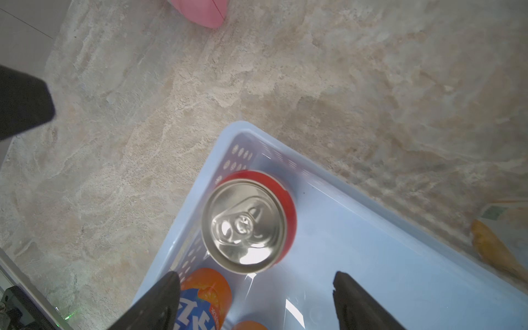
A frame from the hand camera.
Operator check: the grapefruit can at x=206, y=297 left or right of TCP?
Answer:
With respect to the fingers, the grapefruit can at x=206, y=297 is located on the left.
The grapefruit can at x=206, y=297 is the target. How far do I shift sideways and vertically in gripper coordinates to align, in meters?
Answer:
The alignment correction needed for the grapefruit can at x=206, y=297 in the tool frame is 0.051 m left and 0.101 m down.
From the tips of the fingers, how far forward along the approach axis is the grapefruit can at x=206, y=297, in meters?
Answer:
The forward offset of the grapefruit can at x=206, y=297 from the gripper's fingertips along the approach axis is 0.055 m.
